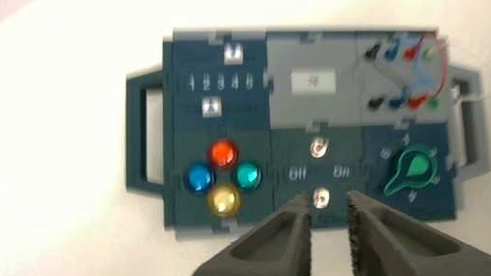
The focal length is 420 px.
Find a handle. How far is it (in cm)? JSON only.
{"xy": [148, 81], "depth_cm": 43.0}
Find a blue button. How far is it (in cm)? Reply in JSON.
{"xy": [198, 172], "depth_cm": 41.6}
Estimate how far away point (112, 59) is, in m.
0.514
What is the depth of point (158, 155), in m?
0.501
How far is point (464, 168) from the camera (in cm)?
47.1
